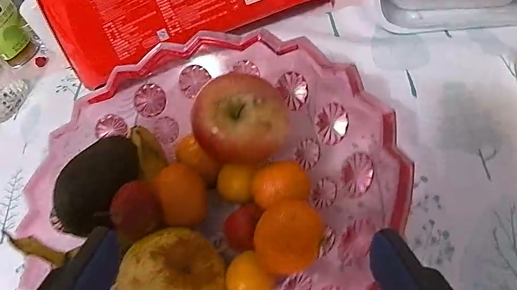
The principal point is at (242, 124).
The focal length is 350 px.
What is the camera-relative position of the red apple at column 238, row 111, in millimeters, with the axes x forward, y left, z up? (217, 4, 14)
